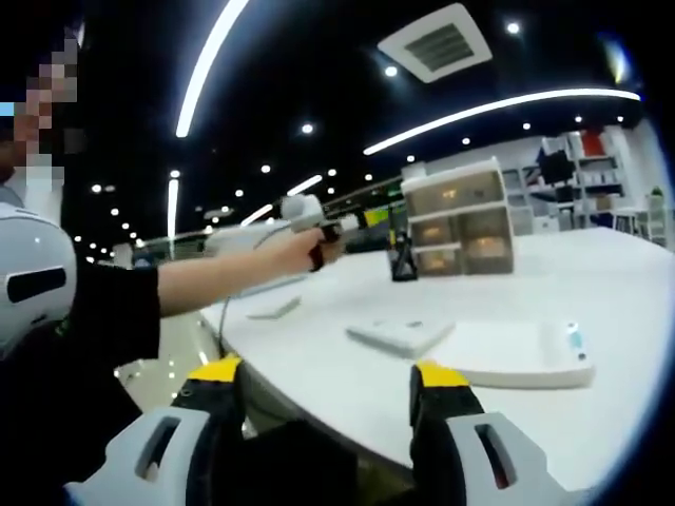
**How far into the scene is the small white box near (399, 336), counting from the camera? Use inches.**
8.8 inches

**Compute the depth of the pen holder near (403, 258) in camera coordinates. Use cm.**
52.9 centimetres

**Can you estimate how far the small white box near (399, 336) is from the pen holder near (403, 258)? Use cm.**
33.4 centimetres

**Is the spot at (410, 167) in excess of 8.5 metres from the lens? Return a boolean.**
false

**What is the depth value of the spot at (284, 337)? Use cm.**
32.0 centimetres

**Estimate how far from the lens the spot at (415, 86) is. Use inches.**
89.5 inches

